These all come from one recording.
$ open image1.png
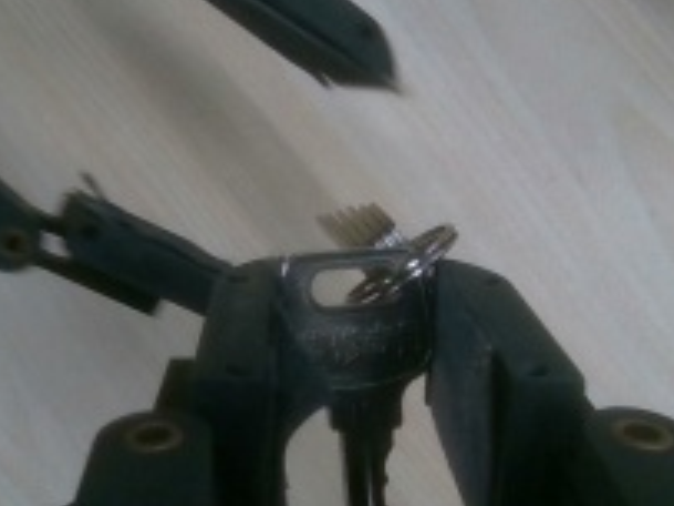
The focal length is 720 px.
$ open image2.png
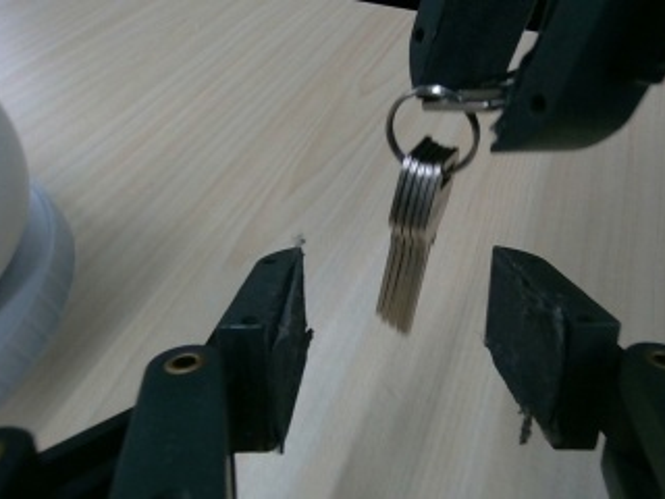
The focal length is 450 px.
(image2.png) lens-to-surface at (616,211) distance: 8.5 inches
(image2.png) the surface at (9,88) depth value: 12.1 inches
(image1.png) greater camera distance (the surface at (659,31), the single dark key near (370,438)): the surface at (659,31)
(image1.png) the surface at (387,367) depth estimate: 3.7 inches
